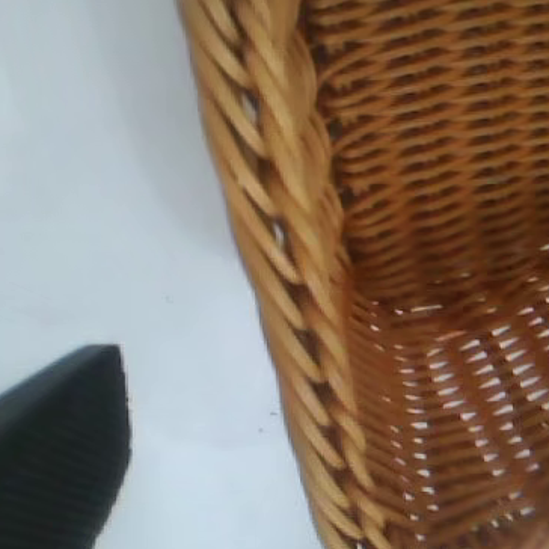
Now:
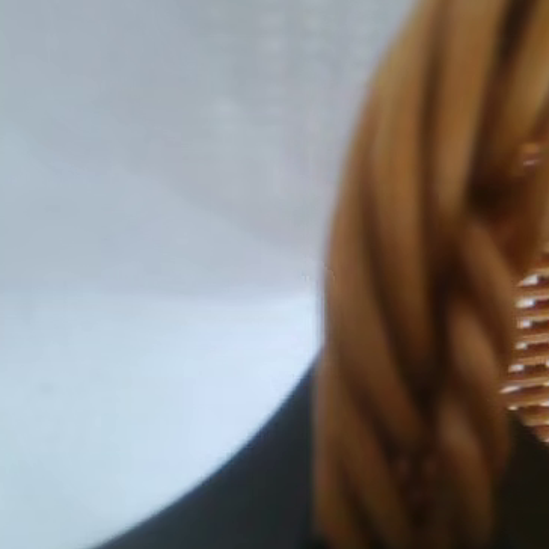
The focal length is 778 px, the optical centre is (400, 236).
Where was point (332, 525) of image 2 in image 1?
on the gripper
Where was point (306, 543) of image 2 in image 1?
on the gripper
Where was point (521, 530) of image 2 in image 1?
on the gripper
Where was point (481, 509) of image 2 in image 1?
on the gripper
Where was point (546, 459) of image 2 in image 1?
on the gripper
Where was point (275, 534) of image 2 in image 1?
on the gripper
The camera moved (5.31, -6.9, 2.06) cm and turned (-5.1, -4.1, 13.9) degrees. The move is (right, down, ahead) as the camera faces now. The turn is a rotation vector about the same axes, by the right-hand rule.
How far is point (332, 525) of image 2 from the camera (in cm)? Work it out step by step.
In image 1: it moves with the camera, so can't triangulate
Depth ≈ 7.6 cm
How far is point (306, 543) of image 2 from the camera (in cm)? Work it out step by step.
In image 1: it moves with the camera, so can't triangulate
Depth ≈ 6.6 cm
